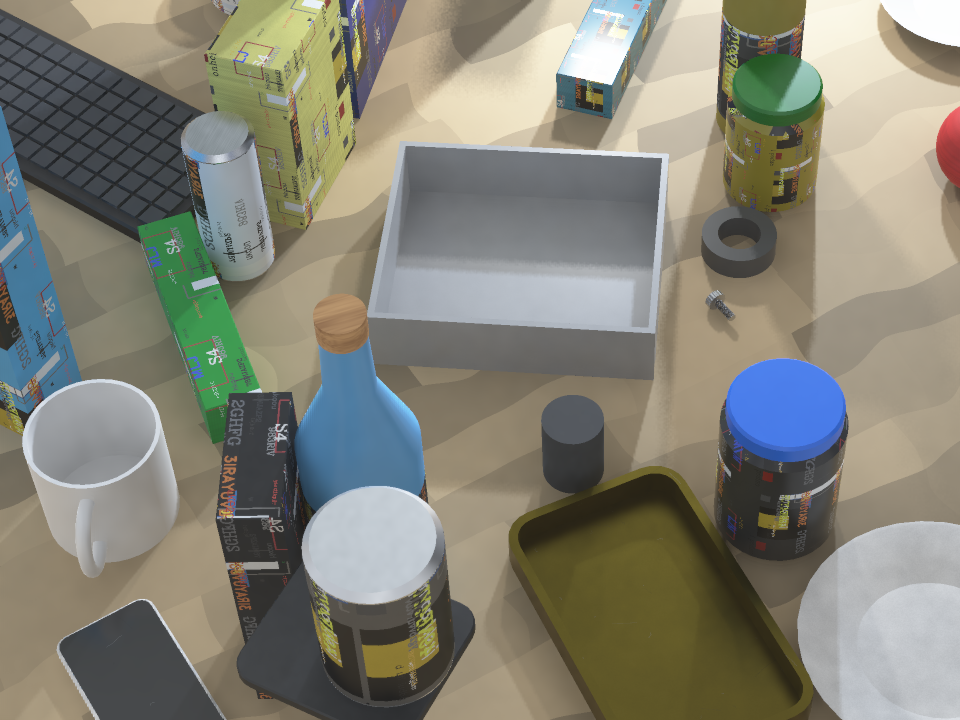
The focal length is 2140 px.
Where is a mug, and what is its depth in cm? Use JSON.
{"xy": [98, 451], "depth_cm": 150.2}
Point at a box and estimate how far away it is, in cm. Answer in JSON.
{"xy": [197, 317], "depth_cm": 154.0}
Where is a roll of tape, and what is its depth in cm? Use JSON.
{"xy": [742, 226], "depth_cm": 161.4}
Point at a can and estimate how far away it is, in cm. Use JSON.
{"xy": [380, 595], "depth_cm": 108.0}
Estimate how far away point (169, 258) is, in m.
1.579
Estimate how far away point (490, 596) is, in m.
1.424
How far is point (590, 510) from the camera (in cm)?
145.8
